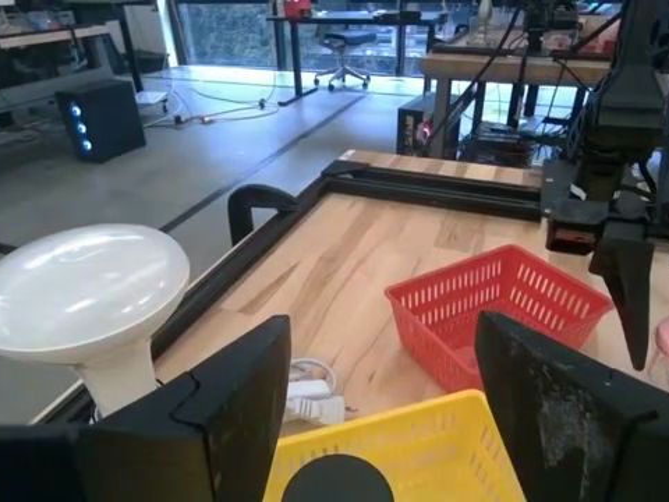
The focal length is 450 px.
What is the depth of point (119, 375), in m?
0.22
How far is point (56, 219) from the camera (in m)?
2.53
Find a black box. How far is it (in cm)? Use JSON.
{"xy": [98, 106], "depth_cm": 316.7}
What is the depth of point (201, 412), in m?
0.06
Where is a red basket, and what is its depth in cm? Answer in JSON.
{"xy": [503, 280], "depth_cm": 44.1}
